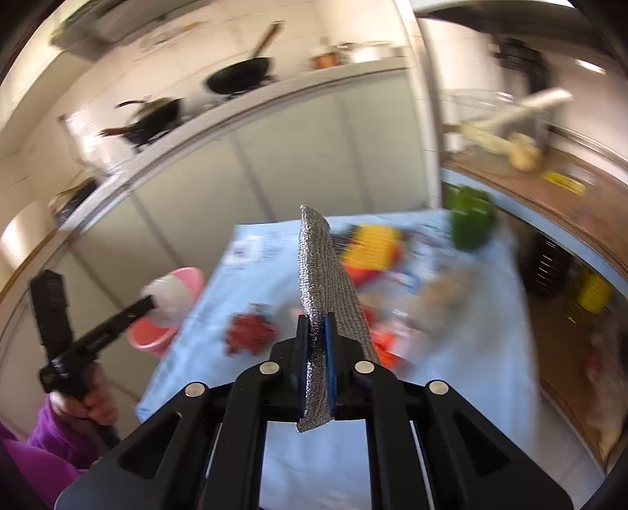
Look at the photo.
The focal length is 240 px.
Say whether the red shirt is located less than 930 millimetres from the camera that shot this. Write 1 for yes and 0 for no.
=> not in view
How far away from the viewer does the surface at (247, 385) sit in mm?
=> 69
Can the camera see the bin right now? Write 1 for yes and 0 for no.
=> 1
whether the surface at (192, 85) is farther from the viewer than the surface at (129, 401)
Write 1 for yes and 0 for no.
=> 1
